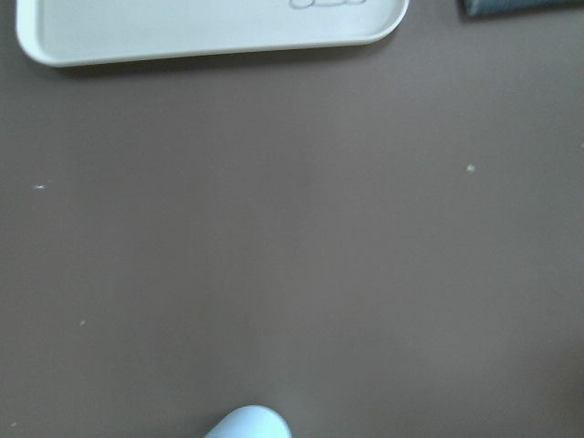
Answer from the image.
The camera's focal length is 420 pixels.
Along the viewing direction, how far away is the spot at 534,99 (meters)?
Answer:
0.316 meters
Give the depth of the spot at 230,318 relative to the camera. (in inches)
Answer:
12.6 inches
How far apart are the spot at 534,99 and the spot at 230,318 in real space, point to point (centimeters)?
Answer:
28.1 centimeters
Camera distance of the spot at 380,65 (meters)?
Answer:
0.325 meters
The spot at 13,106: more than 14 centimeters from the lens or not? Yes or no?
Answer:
yes
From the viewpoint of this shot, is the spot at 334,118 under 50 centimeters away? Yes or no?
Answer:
yes
